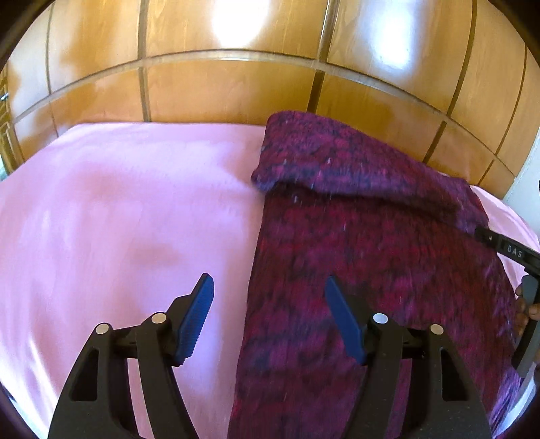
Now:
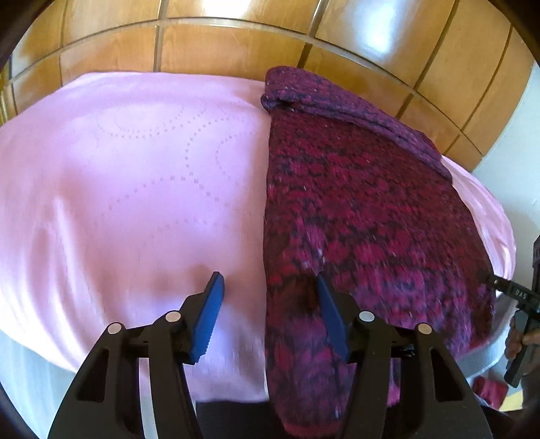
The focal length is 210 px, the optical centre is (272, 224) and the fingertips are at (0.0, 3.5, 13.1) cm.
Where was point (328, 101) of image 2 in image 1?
[349, 177]
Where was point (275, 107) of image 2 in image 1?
[271, 188]
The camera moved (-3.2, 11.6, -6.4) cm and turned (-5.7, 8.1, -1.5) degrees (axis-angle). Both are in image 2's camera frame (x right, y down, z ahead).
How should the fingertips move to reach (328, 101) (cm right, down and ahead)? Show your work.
Match in image 1: (349, 177)
Lens distortion: too large to triangulate
Depth ≈ 25.6 cm
Right of the camera ≈ 8.1 cm
Down from the camera ≈ -17.7 cm
Offset = (right, down, depth) - fingertips = (8.1, -17.7, 25.6) - (0.0, 3.5, 13.1) = (8.1, -21.2, 12.5) cm
Between the fingers? no
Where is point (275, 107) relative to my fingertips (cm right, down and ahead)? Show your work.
Match in image 1: (271, 188)
Lens distortion: too large to triangulate
Depth ≈ 26.3 cm
Right of the camera ≈ 0.5 cm
Down from the camera ≈ -16.5 cm
Offset = (right, down, depth) - fingertips = (0.5, -16.5, 26.3) - (0.0, 3.5, 13.1) = (0.5, -20.0, 13.2) cm
Between the fingers? no
